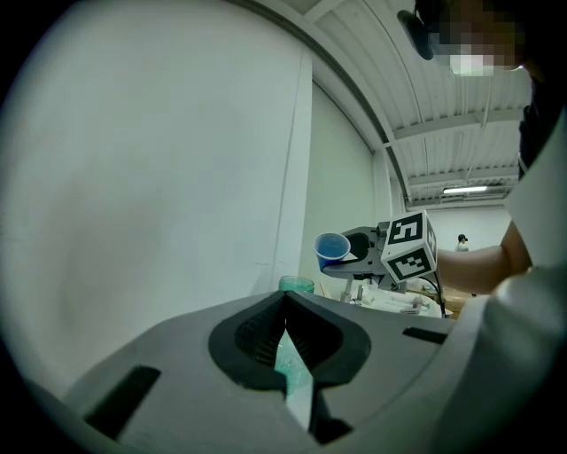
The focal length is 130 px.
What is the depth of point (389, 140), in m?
1.50
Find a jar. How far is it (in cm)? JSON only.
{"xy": [297, 285], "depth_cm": 21.2}
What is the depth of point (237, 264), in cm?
28.6
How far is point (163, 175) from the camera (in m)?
0.20
